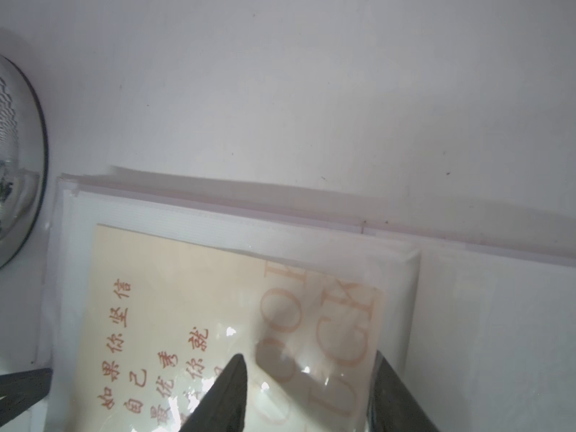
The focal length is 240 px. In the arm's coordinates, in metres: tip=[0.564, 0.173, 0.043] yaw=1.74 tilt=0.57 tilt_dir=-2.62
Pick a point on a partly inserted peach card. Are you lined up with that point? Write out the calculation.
Partly inserted peach card: pixel (186, 305)
Where the gripper would land: (295, 355)
Error right in the image ≈ -0.055 m
Error up in the image ≈ 0.015 m
Image right, in the arm's axes = (cos(yaw), sin(yaw)) = (cos(1.74), sin(1.74)) = (-0.168, 0.986)
Image up, in the arm's axes = (-sin(yaw), cos(yaw)) = (-0.986, -0.168)
Move = error right × image right + error up × image up = -0.055 × (-0.168, 0.986) + 0.015 × (-0.986, -0.168) = (-0.006, -0.057) m
Goal = tip + move = (0.564, 0.173) + (-0.006, -0.057) = (0.558, 0.116) m
Distance to move = √((-0.006)² + (-0.057)²) = 0.057 m
Lined up (within 0.02 m)? 0.057 ≥ 0.02, so no
